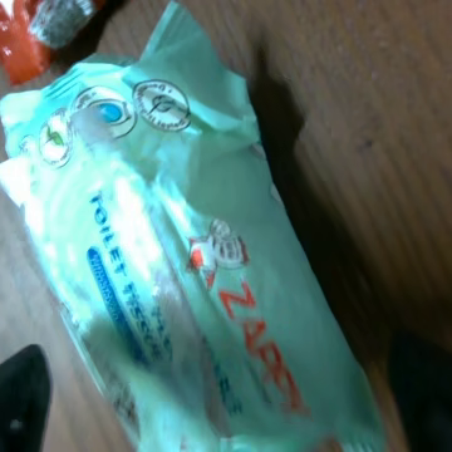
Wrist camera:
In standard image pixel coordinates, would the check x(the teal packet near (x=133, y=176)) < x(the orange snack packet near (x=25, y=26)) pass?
No
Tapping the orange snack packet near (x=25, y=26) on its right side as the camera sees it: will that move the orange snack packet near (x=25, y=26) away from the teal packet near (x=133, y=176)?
Yes
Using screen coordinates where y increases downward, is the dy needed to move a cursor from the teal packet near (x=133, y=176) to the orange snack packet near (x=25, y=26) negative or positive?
Negative
